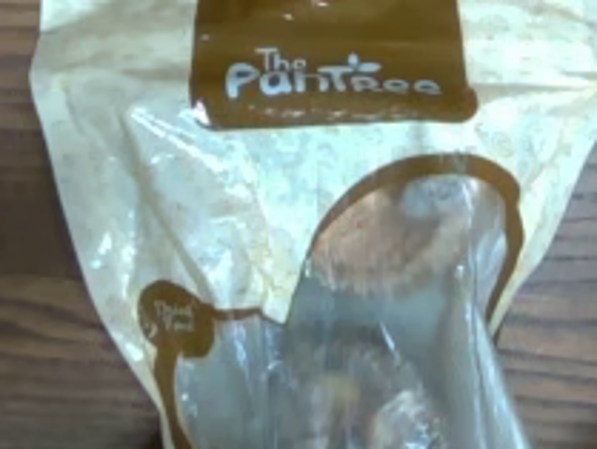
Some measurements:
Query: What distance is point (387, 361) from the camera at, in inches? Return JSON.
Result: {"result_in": 9.3}
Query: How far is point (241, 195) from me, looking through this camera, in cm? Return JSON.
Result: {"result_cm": 22.8}
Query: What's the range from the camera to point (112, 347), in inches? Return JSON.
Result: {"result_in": 10.3}
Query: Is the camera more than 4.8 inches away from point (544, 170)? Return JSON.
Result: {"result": true}
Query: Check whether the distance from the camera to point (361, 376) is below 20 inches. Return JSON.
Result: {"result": true}
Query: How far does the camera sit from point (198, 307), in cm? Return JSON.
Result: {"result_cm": 23.6}
